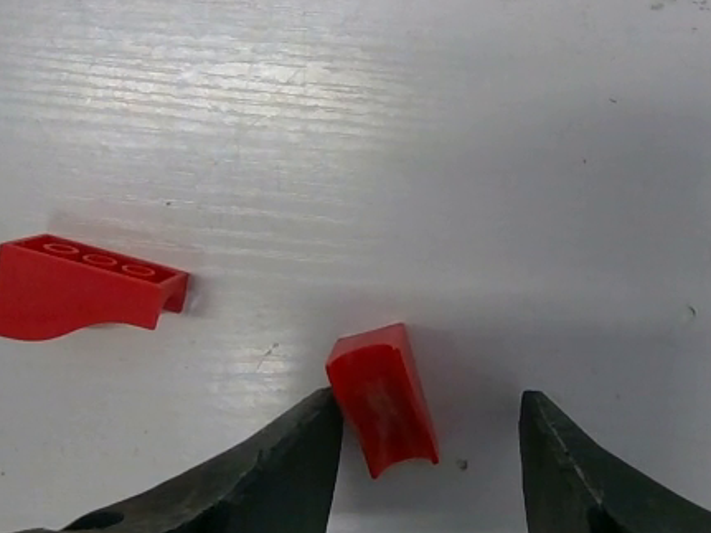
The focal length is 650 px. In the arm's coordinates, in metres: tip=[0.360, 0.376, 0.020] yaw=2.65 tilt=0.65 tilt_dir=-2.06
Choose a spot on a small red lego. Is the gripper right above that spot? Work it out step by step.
Small red lego: pixel (370, 367)
Going straight down, the gripper lands at: (429, 407)
Gap right in the image ≈ -0.012 m
Gap up in the image ≈ 0.013 m
Image right, in the arm's axes = (cos(yaw), sin(yaw)) = (cos(2.65), sin(2.65)) = (-0.882, 0.472)
Image up, in the arm's axes = (-sin(yaw), cos(yaw)) = (-0.472, -0.882)
Move = gap right × image right + gap up × image up = -0.012 × (-0.882, 0.472) + 0.013 × (-0.472, -0.882) = (0.004, -0.017) m
Goal = tip + move = (0.360, 0.376) + (0.004, -0.017) = (0.364, 0.359) m
Distance to move = √(0.004² + (-0.017)²) = 0.017 m
Lined up (within 0.02 m)? 0.017 < 0.02, so yes
